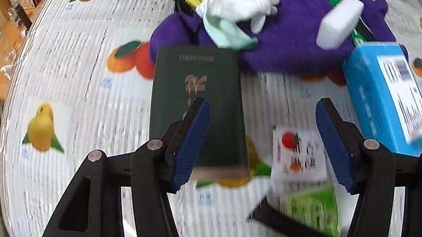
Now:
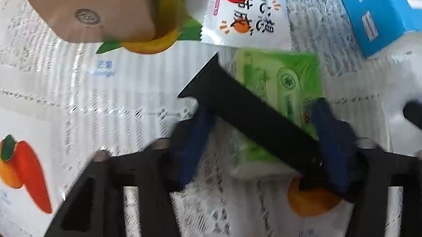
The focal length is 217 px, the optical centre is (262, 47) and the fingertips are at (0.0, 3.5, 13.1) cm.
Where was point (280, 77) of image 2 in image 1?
[312, 207]
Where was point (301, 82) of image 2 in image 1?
[324, 207]
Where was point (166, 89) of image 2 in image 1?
[251, 209]
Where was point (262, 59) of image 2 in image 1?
[302, 199]
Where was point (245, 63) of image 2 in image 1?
[292, 204]
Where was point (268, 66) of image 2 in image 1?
[305, 203]
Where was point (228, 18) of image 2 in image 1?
[287, 162]
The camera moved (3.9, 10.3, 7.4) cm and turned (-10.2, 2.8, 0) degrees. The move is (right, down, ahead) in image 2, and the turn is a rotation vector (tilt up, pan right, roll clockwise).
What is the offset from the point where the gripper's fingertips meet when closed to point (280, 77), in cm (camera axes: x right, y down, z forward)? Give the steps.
Same point in image 1: (312, 207)
Lens distortion: too large to triangulate
Depth ≈ 11.9 cm
Right of the camera = (x - centre x) * depth / focal length = (280 - 262) * 11.9 / 217 = 1.0 cm
Down from the camera = (y - centre y) * depth / focal length = (77 - 47) * 11.9 / 217 = 1.6 cm
From the fingertips = (right, down, depth) - fingertips = (1.0, 1.6, 11.9) - (0.0, 3.5, 13.1) = (1.0, -1.9, -1.2) cm
Between the fingers? no
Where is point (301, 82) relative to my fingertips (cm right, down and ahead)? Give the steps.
Same point in image 1: (324, 207)
Lens distortion: too large to triangulate
Depth ≈ 12.0 cm
Right of the camera = (x - centre x) * depth / focal length = (301 - 262) * 12.0 / 217 = 2.2 cm
Down from the camera = (y - centre y) * depth / focal length = (82 - 47) * 12.0 / 217 = 1.9 cm
From the fingertips = (right, down, depth) - fingertips = (2.2, 1.9, 12.0) - (0.0, 3.5, 13.1) = (2.2, -1.6, -1.1) cm
Between the fingers? maybe
